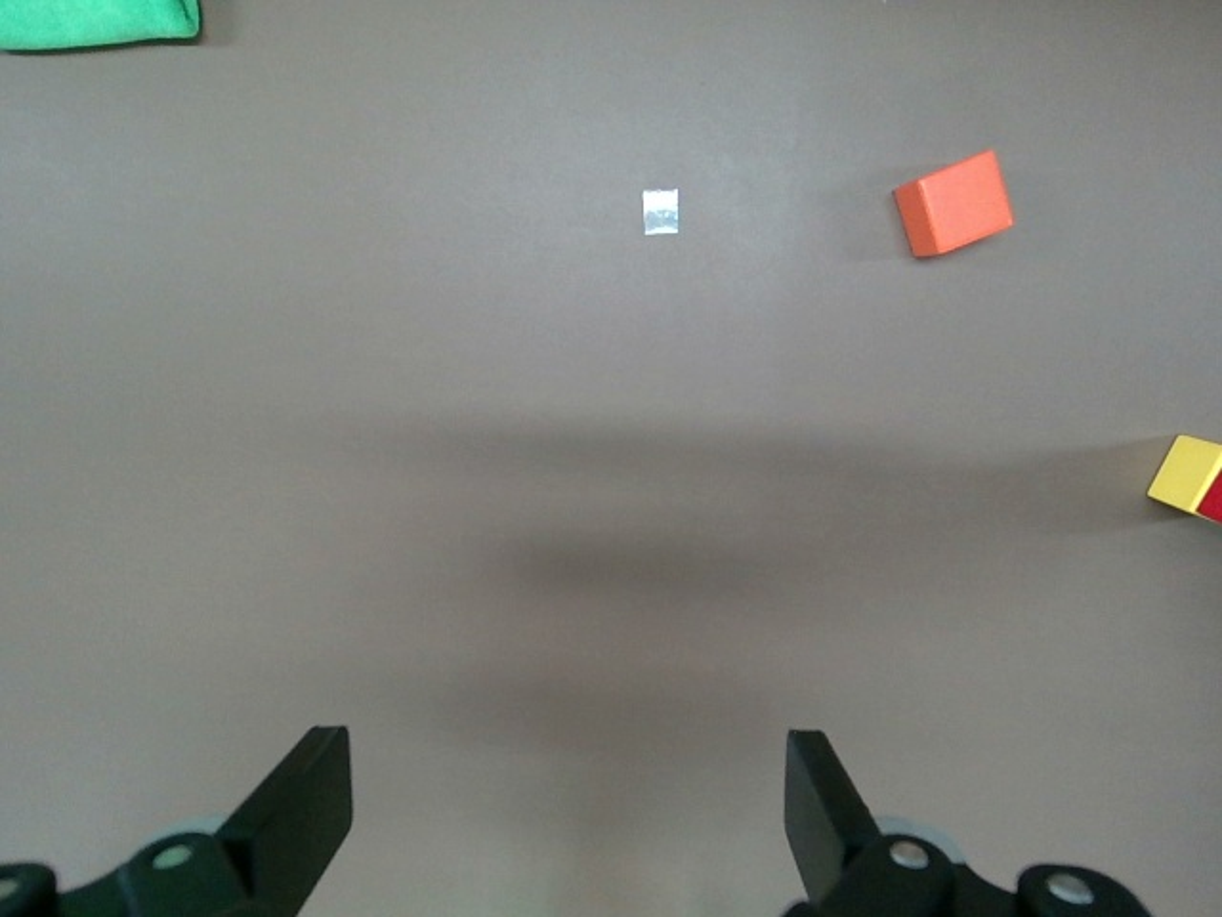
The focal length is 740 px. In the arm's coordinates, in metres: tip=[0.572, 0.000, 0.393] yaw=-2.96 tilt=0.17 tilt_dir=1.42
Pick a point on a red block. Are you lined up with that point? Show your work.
Red block: at (957, 205)
Spot straight below the gripper: (633, 415)
Error right in the picture ≈ 0.209 m
Error up in the picture ≈ 0.142 m
Picture right, in the arm's axes = (cos(yaw), sin(yaw)) = (cos(-2.96), sin(-2.96)) = (-0.984, -0.181)
Picture up, in the arm's axes = (-sin(yaw), cos(yaw)) = (0.181, -0.984)
Move = error right * picture right + error up * picture up = 0.209 * (-0.984, -0.181) + 0.142 * (0.181, -0.984) = (-0.180, -0.178) m
Target = tip + move = (0.572, 0.000) + (-0.180, -0.178) = (0.392, -0.178) m
Length of the move = sqrt((-0.180)^2 + (-0.178)^2) = 0.253 m
Lined up (within 0.02 m)? 0.253 >= 0.02, so no
